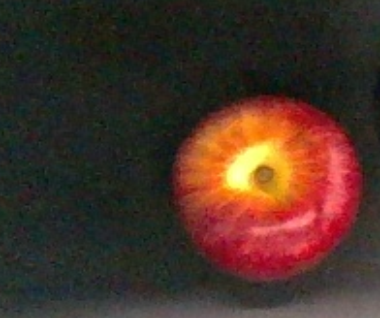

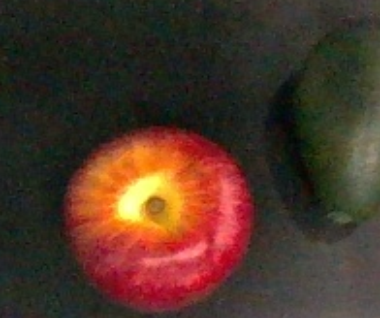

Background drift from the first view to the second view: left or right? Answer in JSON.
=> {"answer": "left"}
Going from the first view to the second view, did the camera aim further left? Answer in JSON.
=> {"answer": "no"}
